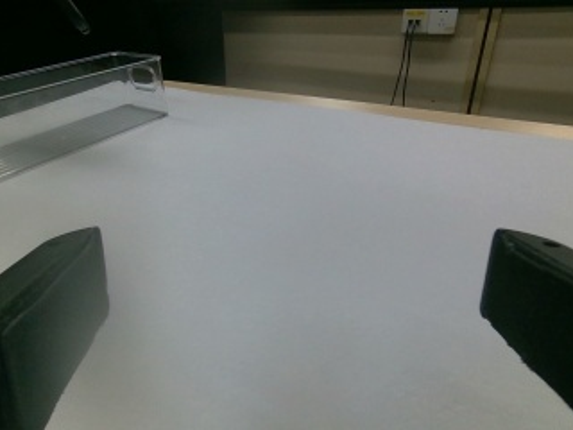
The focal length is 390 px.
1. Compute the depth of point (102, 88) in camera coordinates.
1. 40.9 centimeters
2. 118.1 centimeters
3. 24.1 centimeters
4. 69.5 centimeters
1.
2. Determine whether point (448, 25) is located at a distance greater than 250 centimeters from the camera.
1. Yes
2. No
2.
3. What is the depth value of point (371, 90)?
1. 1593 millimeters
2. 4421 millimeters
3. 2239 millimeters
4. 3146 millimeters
1.
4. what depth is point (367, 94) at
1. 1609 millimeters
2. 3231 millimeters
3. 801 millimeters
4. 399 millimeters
1.
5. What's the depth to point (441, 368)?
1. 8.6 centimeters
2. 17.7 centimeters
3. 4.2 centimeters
2.
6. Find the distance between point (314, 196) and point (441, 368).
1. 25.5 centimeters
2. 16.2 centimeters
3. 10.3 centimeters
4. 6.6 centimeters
2.
